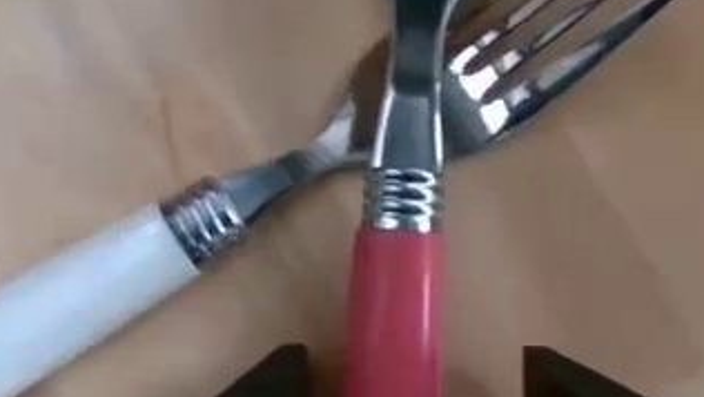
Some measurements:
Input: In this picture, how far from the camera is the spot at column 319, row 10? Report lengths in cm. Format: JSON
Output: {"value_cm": 11.9}
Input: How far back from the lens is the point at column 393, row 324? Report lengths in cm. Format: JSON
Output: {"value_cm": 9.4}
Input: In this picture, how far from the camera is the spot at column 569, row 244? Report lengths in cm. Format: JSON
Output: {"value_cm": 11.4}
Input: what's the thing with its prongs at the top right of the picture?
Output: It's a metal fork with a white handle.
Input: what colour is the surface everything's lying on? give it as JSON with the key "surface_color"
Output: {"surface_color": "light brown"}
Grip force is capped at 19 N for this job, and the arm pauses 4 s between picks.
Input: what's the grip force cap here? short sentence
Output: The grip force is capped at 19 N.
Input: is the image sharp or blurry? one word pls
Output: Blurry
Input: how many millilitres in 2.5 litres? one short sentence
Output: There are 2500 millilitres in 2.5 litres.
